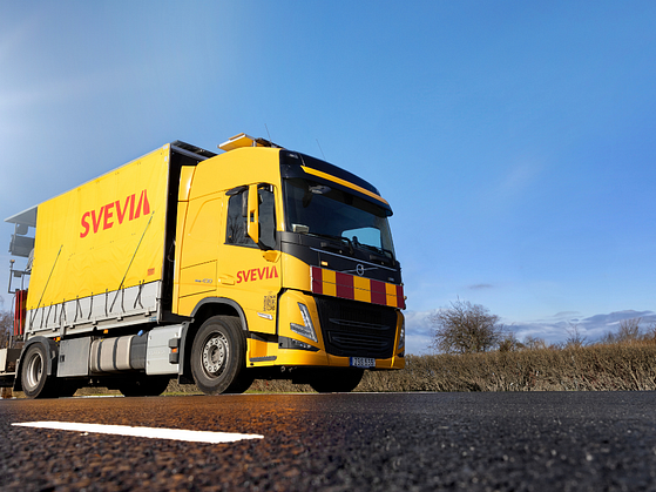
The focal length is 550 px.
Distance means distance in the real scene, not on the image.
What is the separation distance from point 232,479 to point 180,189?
8220 mm

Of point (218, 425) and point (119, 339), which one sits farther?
point (119, 339)

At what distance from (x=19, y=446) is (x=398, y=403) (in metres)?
3.15

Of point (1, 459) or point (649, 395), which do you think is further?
point (649, 395)

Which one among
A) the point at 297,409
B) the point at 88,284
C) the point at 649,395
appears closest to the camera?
the point at 297,409

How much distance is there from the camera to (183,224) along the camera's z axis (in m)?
8.90

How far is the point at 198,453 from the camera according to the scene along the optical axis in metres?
1.78

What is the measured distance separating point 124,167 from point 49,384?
4685 mm

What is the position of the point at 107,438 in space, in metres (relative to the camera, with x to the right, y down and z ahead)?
(-0.93, 0.81, 2.34)

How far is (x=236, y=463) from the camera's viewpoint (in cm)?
159

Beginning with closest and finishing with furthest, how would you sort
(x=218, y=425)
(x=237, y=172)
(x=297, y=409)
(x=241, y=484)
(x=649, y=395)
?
(x=241, y=484) < (x=218, y=425) < (x=297, y=409) < (x=649, y=395) < (x=237, y=172)

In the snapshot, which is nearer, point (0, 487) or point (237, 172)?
point (0, 487)

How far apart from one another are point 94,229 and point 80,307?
1491 millimetres

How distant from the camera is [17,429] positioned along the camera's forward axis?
9.58 feet

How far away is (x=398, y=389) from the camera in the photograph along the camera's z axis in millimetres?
15440

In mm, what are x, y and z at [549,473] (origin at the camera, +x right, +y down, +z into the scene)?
(522, 536, 1293)

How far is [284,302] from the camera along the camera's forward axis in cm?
724

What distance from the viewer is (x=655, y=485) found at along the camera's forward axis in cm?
114

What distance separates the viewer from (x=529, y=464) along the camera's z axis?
55.8 inches

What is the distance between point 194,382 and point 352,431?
21.8ft

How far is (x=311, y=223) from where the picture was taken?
7.74 m

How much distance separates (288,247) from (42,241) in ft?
24.4

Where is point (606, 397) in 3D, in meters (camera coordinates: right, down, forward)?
(2.47, 1.34, 4.86)
